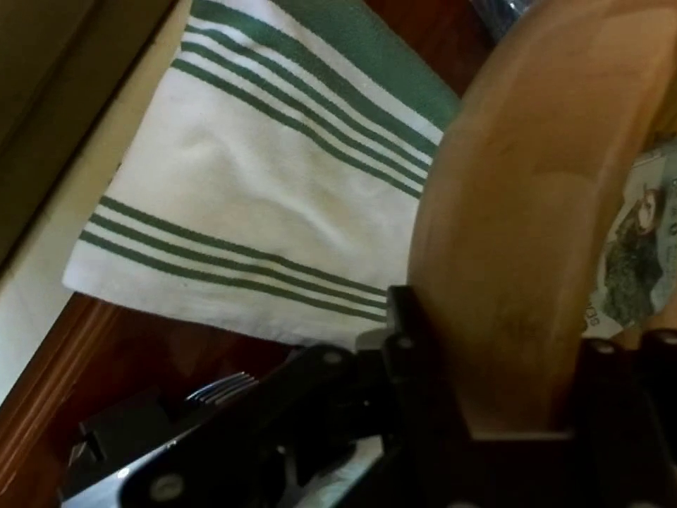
Estimate the real-world distance between the spot at pixel (533,305) and the spot at pixel (491,291). Use cm.
1.0 centimetres
What's the straight distance from the spot at pixel (427,32) over to the spot at pixel (96,328)? Use cm.
30.1 centimetres
Range to the spot at pixel (166,50)? Use cm.
60.5 centimetres
